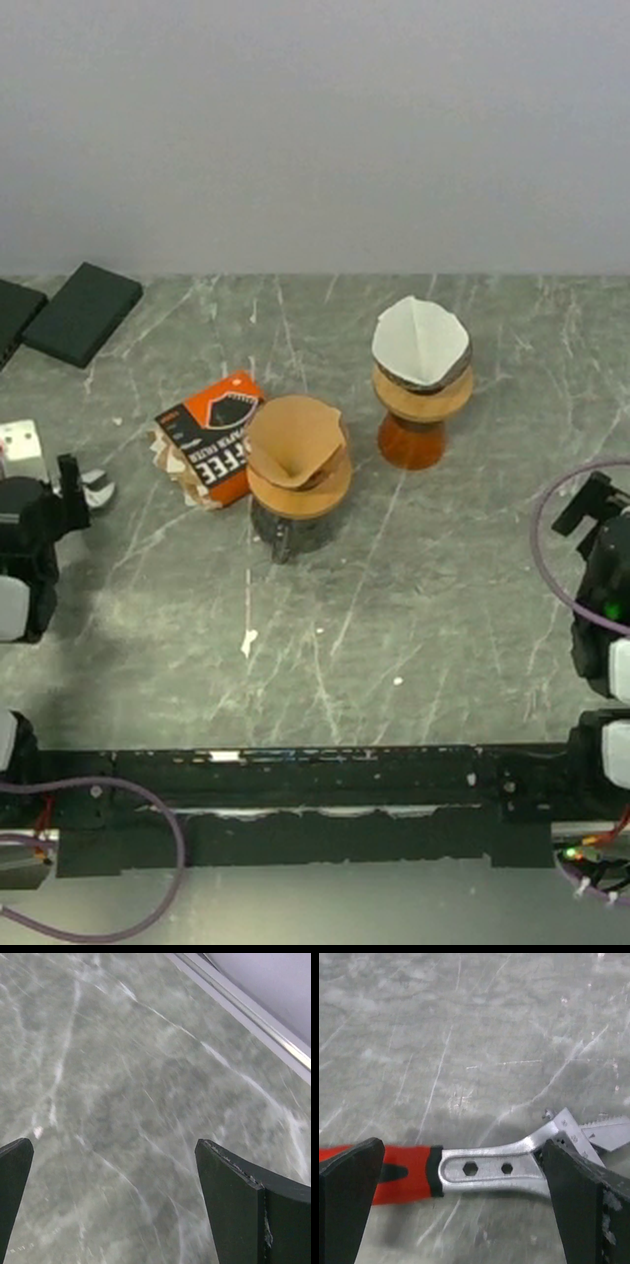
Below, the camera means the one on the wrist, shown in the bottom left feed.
Input: Compute the lateral displacement of the metal rail at [295, 1052] from the center of the fingertips. Measure in centimetres. No need to be exact.
Output: 15 right
Input: Give the along-axis distance from the fingertip plane to the metal rail at [295, 1052]. Measure in centimetres. No need to be exact. Just the number.
Output: 11
